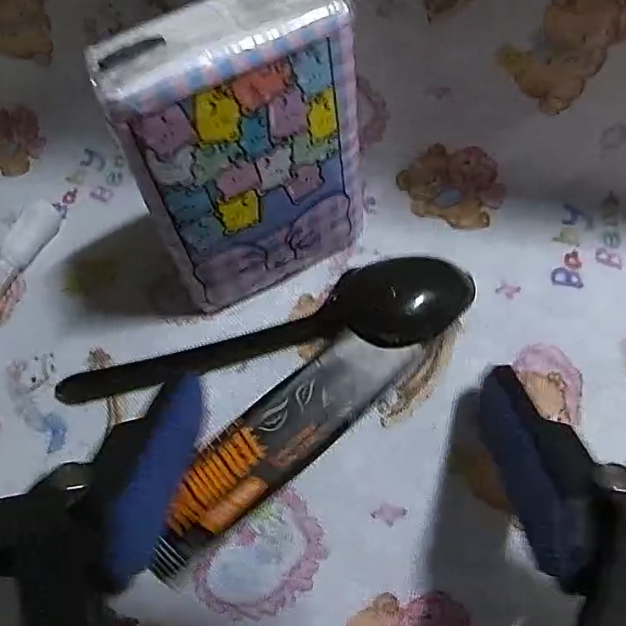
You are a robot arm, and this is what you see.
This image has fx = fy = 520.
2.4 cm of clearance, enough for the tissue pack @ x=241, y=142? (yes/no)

No

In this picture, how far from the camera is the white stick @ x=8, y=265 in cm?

~14.6 cm

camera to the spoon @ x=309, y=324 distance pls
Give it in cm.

~13.5 cm

